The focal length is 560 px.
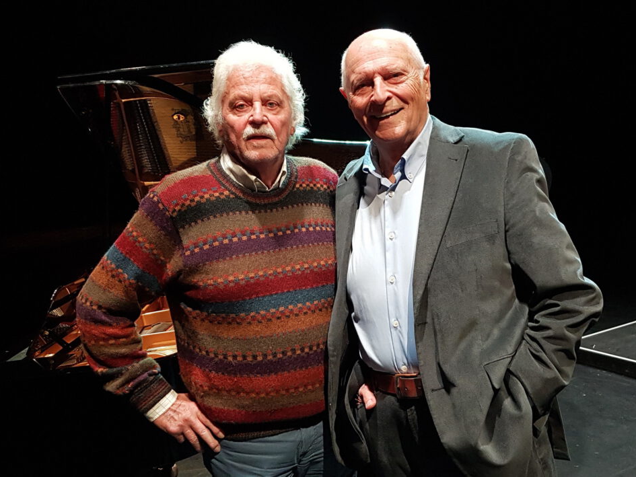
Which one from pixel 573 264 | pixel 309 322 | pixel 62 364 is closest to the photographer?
pixel 573 264

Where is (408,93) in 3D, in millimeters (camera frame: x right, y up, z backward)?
(241, 384, -1479)

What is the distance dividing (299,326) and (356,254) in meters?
0.25

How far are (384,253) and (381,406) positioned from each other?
1.36ft

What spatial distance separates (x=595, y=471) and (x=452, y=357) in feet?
5.17

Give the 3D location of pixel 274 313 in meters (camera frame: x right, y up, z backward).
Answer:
(-0.11, -0.20, -1.48)

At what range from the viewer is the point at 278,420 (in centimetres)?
151

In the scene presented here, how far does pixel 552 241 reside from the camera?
4.20 ft

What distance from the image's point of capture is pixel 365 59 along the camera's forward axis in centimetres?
150

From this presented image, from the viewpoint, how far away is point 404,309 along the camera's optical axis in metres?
1.42

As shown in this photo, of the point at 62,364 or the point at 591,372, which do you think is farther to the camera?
the point at 591,372

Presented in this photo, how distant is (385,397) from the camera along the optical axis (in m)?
1.50

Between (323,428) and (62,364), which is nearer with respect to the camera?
(323,428)

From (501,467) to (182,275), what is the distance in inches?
36.3

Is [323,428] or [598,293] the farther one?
[323,428]

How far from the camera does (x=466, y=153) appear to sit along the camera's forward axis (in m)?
1.42

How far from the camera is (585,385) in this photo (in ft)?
10.4

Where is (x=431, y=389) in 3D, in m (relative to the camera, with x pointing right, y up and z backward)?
(0.27, -0.37, -1.35)

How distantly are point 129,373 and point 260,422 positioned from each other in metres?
0.38

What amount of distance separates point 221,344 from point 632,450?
6.76ft

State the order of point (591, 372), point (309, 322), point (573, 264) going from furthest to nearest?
point (591, 372) → point (309, 322) → point (573, 264)

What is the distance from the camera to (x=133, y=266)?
4.82ft

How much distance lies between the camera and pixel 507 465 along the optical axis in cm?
130
